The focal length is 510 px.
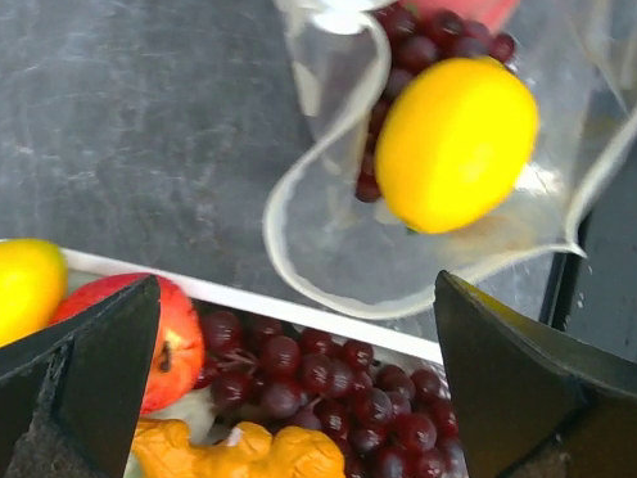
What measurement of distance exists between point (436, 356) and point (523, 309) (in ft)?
0.42

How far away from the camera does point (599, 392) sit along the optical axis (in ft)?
0.23

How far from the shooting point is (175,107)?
0.33 m

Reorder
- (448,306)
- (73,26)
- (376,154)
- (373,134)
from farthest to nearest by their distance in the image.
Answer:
(73,26) > (373,134) > (376,154) > (448,306)

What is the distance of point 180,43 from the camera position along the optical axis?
0.33 metres

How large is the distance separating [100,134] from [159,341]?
0.586 ft

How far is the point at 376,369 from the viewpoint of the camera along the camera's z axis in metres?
0.33

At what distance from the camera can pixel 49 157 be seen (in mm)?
327

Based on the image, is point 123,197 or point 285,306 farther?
point 123,197

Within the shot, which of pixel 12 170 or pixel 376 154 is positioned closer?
pixel 376 154

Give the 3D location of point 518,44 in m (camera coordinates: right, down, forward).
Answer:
(0.140, -0.136, 0.352)

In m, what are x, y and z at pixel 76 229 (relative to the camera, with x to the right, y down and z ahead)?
(-0.163, -0.007, 0.332)

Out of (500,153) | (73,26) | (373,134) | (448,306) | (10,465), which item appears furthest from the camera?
(73,26)

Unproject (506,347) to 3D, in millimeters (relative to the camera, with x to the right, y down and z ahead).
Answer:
(36, 21, 98)

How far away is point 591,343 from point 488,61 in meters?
0.23

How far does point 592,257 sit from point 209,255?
273mm

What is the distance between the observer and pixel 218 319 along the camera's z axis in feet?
0.86

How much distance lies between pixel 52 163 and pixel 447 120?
258 mm

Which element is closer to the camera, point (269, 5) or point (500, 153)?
point (500, 153)

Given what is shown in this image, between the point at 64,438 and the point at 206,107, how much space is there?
277 millimetres

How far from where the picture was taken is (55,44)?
32.2 cm

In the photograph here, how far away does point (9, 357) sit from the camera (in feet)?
0.28

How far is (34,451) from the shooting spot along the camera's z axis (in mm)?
80
